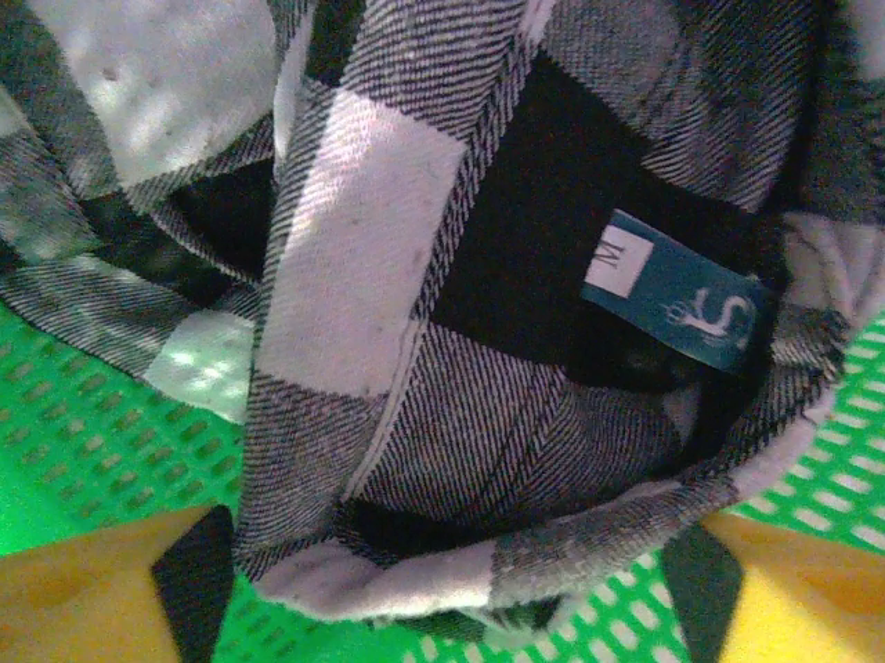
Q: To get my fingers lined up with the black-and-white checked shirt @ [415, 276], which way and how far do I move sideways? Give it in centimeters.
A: left 0.5 centimeters
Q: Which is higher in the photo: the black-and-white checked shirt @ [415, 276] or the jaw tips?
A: the black-and-white checked shirt @ [415, 276]
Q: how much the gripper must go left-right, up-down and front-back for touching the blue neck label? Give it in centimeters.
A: right 3.6 centimeters, up 3.6 centimeters, forward 1.0 centimeters
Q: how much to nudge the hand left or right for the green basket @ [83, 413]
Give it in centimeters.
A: left 9.9 centimeters
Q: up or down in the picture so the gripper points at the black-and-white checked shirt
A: up
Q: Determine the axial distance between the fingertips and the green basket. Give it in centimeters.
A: about 4.6 centimeters
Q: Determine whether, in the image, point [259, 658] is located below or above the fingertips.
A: below
